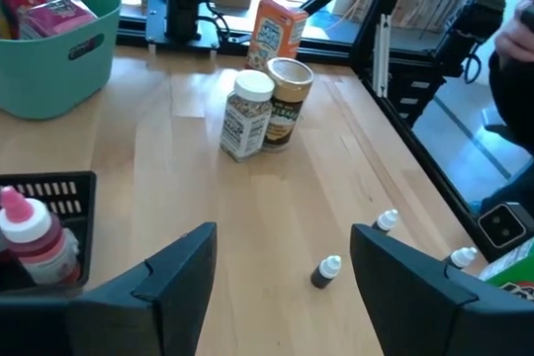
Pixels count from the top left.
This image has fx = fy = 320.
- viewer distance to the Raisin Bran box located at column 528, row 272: 27.0 centimetres
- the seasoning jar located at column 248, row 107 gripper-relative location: 1.6 centimetres to the left / 1.0 centimetres up / 27.2 centimetres forward
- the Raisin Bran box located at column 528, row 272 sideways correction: 22.4 centimetres to the right
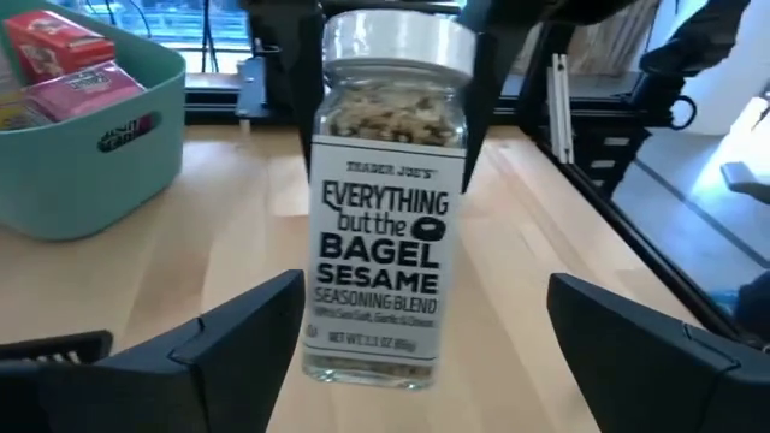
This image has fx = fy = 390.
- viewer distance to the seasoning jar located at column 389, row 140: 10.9 centimetres
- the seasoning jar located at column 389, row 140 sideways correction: 1.0 centimetres to the left
